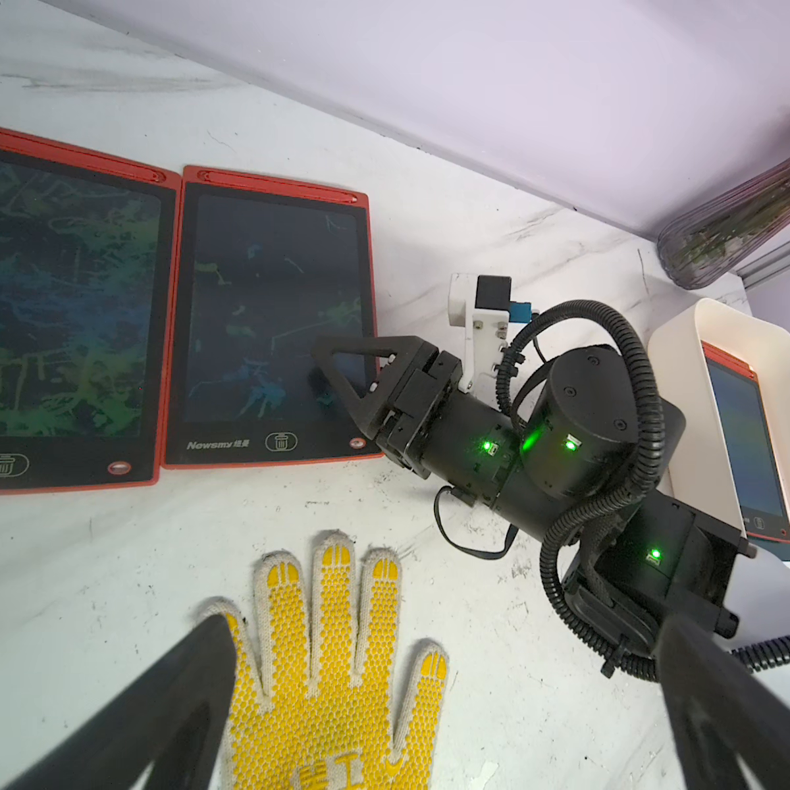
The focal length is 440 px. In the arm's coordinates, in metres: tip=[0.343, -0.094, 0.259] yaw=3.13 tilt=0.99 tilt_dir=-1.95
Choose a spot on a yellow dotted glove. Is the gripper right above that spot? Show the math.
Yellow dotted glove: pixel (330, 669)
Going straight down, the gripper lands at: (281, 617)
Gap right in the image ~ 0.034 m
Gap up in the image ~ -0.029 m
Image right, in the arm's axes = (cos(yaw), sin(yaw)) = (cos(3.13), sin(3.13)) = (-1.000, 0.012)
Image up, in the arm's axes = (-sin(yaw), cos(yaw)) = (-0.012, -1.000)
Move = gap right * image right + gap up * image up = 0.034 * (-1.000, 0.012) + (-0.029) * (-0.012, -1.000) = (-0.034, 0.029) m
New position = tip + move = (0.343, -0.094) + (-0.034, 0.029) = (0.309, -0.065) m
Length of the move = sqrt((-0.034)**2 + 0.029**2) = 0.045 m
Lined up (within 0.02 m)? 0.045 >= 0.02, so no
